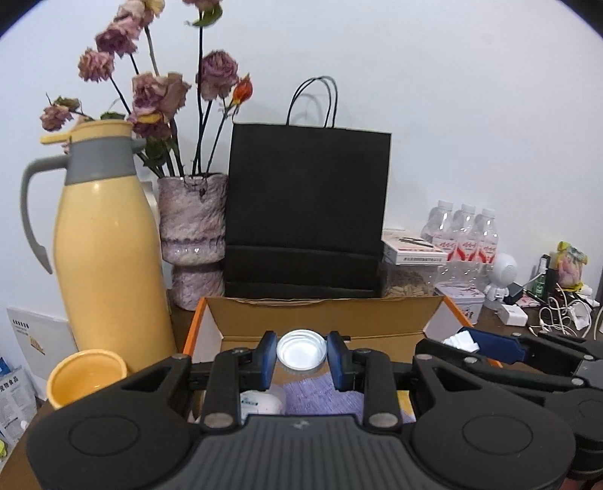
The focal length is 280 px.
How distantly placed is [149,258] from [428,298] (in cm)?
35.6

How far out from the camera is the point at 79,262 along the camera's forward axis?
8.36 inches

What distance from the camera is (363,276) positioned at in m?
0.46

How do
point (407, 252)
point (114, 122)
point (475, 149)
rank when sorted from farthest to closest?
point (475, 149) → point (407, 252) → point (114, 122)

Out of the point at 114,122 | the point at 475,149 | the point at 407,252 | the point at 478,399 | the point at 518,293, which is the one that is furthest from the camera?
the point at 518,293

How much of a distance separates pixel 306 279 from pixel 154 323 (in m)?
0.26

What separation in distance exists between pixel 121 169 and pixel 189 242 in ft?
0.66

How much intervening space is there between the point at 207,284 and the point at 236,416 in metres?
0.44

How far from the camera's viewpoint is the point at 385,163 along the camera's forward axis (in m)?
0.39

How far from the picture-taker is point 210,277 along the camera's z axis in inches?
18.63

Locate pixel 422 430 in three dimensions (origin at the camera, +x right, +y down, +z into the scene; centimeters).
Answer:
(2.8, 3.7, 5.3)

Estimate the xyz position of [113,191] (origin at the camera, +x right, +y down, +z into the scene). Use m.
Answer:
(-0.190, -0.081, 0.227)

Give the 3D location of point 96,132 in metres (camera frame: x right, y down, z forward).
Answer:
(-0.206, -0.139, 0.197)

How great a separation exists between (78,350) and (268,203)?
1.144ft

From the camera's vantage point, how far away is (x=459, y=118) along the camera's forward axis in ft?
1.52

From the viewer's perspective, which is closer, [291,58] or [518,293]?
[291,58]

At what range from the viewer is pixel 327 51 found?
1.367ft

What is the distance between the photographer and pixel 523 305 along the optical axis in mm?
553

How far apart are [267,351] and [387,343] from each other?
29.5 cm

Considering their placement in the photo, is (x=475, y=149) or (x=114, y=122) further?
(x=475, y=149)

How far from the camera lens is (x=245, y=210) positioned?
42.9 cm

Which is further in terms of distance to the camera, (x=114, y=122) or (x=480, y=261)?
(x=480, y=261)

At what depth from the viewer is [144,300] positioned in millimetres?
274
